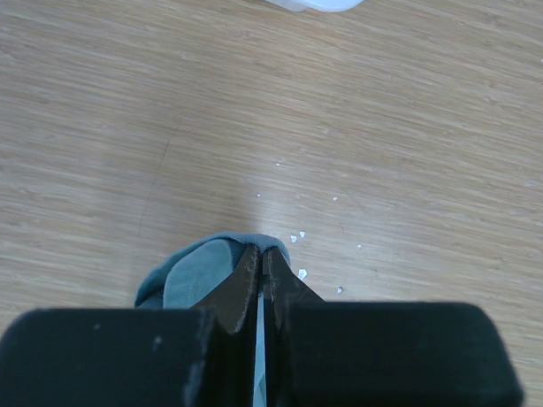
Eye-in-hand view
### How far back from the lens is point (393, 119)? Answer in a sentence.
From the look of it, point (393, 119) is 14.6 in from the camera.

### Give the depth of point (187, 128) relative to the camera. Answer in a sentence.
The image puts point (187, 128) at a depth of 13.7 in.

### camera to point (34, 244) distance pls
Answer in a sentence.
In camera coordinates, point (34, 244) has a depth of 13.5 in.

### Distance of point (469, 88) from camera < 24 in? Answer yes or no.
yes

